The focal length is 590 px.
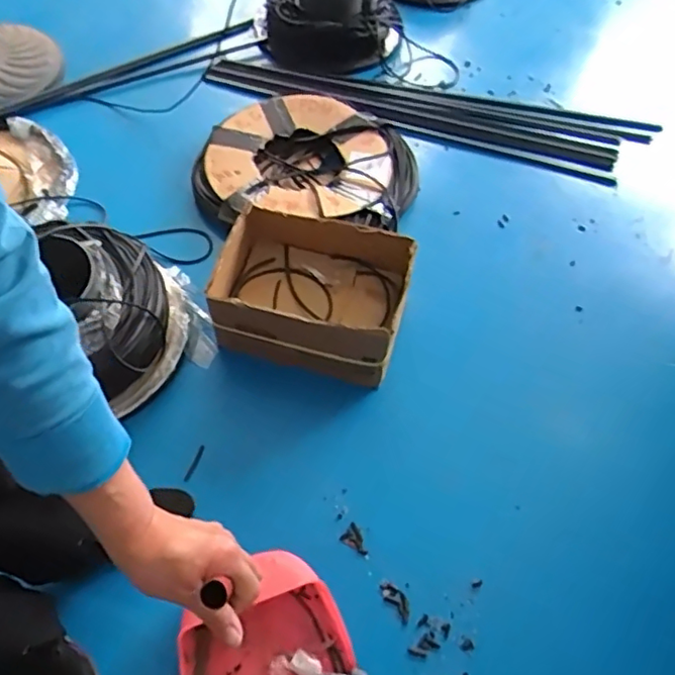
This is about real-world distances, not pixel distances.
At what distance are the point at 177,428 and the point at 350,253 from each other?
51.6 cm

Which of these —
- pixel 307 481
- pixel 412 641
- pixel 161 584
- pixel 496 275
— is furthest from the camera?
pixel 496 275

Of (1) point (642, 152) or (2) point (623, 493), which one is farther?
(1) point (642, 152)

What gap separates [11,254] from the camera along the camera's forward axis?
32.2cm

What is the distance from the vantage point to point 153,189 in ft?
5.50

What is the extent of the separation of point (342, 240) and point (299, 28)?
32.84 inches

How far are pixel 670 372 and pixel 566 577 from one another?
56.6 centimetres

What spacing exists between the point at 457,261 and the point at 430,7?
1092 millimetres

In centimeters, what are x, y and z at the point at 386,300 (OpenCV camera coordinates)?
(10.8, -8.1, 129.8)

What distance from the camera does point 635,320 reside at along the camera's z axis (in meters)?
1.39

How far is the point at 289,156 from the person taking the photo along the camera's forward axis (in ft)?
4.92

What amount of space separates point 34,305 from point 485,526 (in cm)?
97.3

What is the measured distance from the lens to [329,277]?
4.258ft

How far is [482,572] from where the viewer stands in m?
1.05

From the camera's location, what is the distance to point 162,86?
65.61 inches

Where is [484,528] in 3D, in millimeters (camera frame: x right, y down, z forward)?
(277, 360, 1109)

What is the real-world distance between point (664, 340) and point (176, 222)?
1.30m

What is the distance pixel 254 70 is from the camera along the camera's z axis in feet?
5.73

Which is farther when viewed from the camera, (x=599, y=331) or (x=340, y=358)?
(x=599, y=331)

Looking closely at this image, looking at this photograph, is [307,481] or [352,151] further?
[352,151]

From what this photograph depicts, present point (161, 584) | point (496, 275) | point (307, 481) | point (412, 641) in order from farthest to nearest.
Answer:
1. point (496, 275)
2. point (307, 481)
3. point (412, 641)
4. point (161, 584)

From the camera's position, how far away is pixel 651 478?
131.8 cm

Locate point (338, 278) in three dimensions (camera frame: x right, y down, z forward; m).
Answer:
(0.001, -0.129, 1.290)
